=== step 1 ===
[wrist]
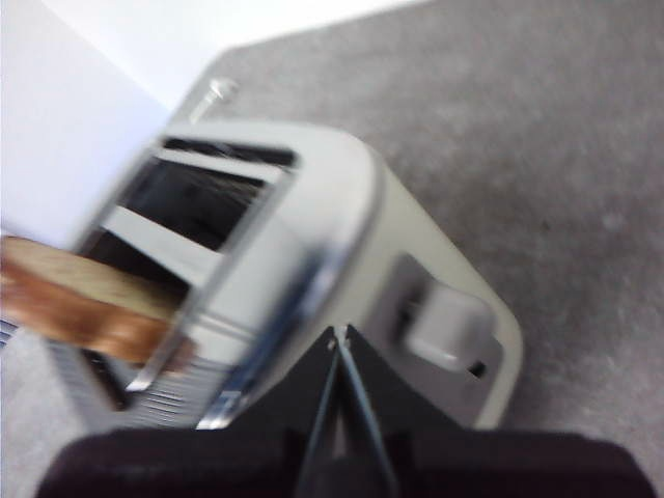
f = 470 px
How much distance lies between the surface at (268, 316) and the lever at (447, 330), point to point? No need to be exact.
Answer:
about 6 cm
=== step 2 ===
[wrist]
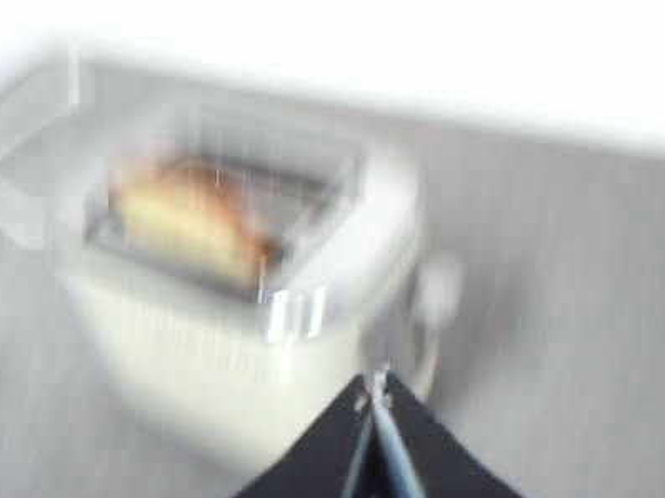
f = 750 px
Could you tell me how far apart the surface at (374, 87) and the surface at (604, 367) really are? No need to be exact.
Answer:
about 46 cm
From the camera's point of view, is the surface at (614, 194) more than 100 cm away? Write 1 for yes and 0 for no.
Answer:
0
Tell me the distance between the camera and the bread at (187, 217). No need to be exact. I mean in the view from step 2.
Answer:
about 46 cm
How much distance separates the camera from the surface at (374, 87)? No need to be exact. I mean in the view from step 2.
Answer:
about 90 cm
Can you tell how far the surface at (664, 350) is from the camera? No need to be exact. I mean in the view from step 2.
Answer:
about 57 cm
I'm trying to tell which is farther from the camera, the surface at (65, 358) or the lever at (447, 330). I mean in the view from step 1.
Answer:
the surface at (65, 358)
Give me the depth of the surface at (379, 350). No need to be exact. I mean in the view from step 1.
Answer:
about 17 cm
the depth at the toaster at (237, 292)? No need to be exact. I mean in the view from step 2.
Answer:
about 44 cm
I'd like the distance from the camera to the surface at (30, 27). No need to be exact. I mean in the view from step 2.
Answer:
about 111 cm
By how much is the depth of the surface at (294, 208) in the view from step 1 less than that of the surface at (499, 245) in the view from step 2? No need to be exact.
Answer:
52 cm
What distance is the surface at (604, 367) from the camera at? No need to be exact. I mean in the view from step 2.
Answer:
about 57 cm
